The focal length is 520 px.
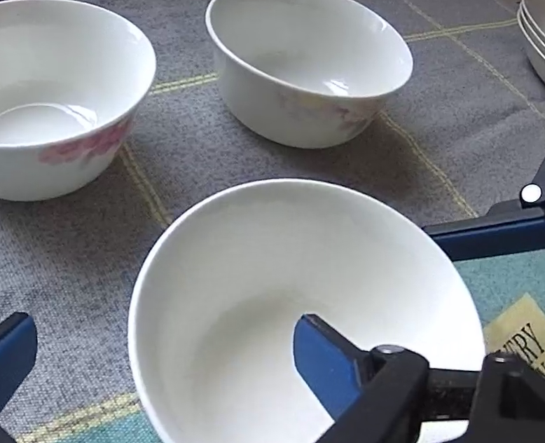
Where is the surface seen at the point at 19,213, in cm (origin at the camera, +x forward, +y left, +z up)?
(20.5, 10.8, 0.3)

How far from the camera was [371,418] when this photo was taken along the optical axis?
3.14 inches

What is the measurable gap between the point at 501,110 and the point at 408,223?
8.70 inches

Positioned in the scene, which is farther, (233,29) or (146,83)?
(233,29)

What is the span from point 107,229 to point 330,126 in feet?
0.369

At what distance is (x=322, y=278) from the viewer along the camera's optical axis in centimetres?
19.6

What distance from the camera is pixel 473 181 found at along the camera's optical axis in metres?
0.291

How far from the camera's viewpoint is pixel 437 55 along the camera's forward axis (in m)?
0.378

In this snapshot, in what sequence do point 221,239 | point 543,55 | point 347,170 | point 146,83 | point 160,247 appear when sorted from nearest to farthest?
point 160,247
point 221,239
point 146,83
point 347,170
point 543,55

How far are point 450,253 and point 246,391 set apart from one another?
88 mm

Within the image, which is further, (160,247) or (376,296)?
(376,296)

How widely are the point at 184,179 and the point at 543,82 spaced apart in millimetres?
330

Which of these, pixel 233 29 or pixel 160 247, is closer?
pixel 160 247

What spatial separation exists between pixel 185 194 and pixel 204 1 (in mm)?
185

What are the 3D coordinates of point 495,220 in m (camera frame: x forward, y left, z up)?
(0.174, -0.080, 0.000)

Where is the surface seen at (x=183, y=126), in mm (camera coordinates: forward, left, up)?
(266, 45, 49)

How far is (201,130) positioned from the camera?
267 mm

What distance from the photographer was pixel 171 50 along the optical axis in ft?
0.998

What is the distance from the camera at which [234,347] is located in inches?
7.30

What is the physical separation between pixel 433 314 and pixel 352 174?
0.110m

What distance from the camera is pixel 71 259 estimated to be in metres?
0.199

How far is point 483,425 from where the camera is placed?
70mm

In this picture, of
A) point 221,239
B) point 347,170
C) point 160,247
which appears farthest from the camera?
point 347,170
